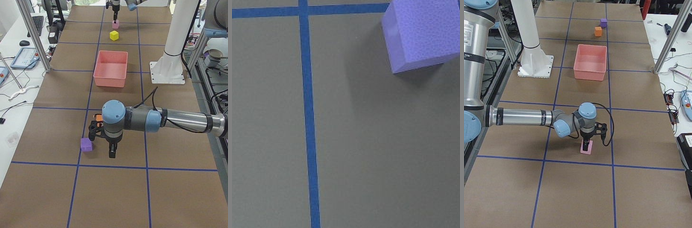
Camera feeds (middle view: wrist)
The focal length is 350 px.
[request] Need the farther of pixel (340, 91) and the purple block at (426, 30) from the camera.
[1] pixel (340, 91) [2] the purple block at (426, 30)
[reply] [1] pixel (340, 91)
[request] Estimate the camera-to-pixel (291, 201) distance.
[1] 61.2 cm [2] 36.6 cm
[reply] [2] 36.6 cm
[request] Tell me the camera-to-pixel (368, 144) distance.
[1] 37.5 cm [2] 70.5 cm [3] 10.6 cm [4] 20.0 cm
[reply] [1] 37.5 cm
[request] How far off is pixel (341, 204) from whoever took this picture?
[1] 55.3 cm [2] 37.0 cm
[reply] [2] 37.0 cm
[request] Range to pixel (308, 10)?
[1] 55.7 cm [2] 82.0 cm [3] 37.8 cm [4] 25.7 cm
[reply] [3] 37.8 cm
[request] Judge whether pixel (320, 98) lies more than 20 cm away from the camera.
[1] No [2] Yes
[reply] [2] Yes
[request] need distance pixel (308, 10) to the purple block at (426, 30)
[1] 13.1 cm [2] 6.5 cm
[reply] [1] 13.1 cm
